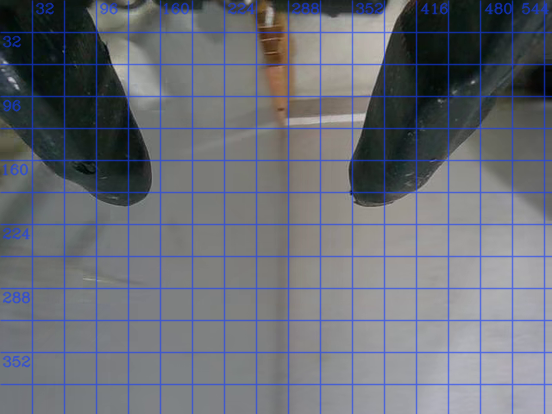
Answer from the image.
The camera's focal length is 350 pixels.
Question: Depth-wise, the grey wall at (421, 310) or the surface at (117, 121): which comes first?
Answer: surface at (117, 121)

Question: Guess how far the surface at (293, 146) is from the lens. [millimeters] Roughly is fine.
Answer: 830

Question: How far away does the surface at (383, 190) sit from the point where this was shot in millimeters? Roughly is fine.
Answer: 82

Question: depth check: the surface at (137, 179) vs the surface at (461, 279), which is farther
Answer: surface at (461, 279)

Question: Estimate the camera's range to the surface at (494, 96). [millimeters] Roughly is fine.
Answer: 58

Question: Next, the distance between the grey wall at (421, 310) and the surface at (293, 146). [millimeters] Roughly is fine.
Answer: 453

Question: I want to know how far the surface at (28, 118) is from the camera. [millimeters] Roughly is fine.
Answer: 61

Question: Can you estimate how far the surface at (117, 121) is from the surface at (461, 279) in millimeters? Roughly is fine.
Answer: 613

